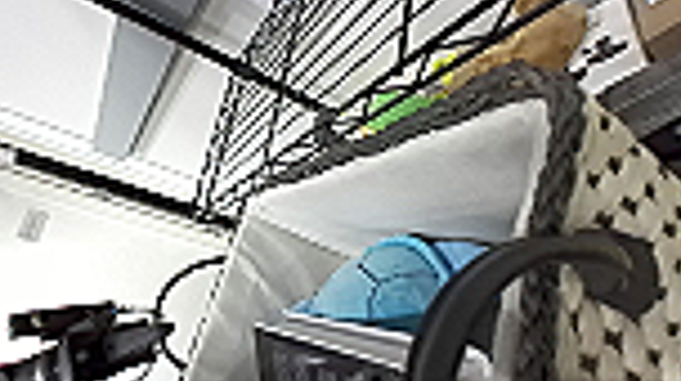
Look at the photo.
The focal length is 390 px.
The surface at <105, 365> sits 41.9 cm from the camera.
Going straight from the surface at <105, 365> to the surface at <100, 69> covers 85.7 cm.
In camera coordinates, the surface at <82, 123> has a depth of 132.7 cm.
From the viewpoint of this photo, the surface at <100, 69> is 100.8 cm away.
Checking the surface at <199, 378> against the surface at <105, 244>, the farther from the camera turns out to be the surface at <105, 244>.
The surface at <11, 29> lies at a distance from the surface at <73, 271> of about 226.4 cm.
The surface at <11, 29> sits 91.9 cm from the camera.
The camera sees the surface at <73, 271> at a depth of 267.2 cm.
